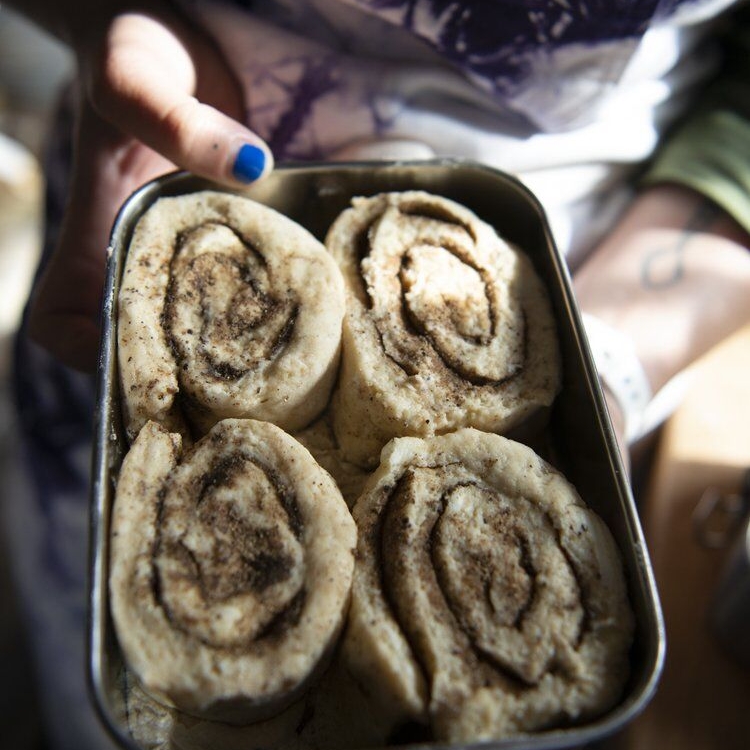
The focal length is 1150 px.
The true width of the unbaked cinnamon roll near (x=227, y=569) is 55 mm.
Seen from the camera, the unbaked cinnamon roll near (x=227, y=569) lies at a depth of 261 mm.
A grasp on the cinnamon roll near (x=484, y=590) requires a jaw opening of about 67 mm.
